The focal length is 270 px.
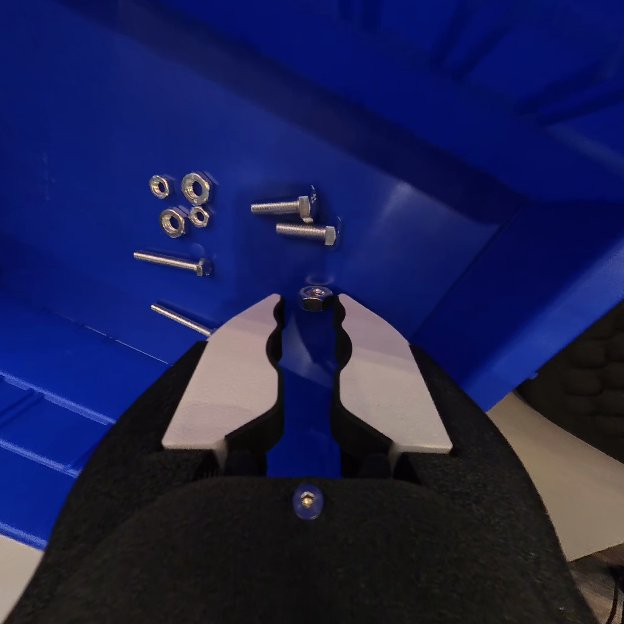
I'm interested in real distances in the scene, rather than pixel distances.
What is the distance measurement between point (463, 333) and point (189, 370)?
4.36 inches

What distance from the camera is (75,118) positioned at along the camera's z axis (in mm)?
129

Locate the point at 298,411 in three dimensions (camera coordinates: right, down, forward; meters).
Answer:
(-0.010, 0.072, 0.192)

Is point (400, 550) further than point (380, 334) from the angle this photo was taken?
No

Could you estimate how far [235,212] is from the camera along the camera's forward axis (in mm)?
136

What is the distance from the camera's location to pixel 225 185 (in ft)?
0.43

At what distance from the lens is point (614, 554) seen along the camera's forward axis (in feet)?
4.15

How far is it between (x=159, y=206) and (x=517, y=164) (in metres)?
0.16

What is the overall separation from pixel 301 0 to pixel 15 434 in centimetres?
20.8

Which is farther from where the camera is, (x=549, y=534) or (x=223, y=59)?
(x=223, y=59)

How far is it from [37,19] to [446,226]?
0.645 feet

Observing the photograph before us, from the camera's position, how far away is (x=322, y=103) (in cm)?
11.0

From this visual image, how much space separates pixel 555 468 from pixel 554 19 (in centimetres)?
23.9

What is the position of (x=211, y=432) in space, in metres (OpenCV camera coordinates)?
(-0.024, 0.029, 0.064)

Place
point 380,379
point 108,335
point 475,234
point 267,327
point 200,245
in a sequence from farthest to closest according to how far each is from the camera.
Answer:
point 108,335
point 200,245
point 475,234
point 267,327
point 380,379

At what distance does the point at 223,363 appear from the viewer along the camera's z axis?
8.5cm

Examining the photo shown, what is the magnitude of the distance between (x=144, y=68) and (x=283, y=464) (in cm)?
21.3

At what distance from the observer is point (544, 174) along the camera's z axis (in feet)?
0.29

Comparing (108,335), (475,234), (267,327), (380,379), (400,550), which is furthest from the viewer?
(108,335)

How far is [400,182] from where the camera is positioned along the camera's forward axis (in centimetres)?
11.9

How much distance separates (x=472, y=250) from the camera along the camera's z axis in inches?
4.97

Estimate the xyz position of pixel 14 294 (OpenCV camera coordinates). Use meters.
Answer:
(-0.207, -0.012, 0.186)
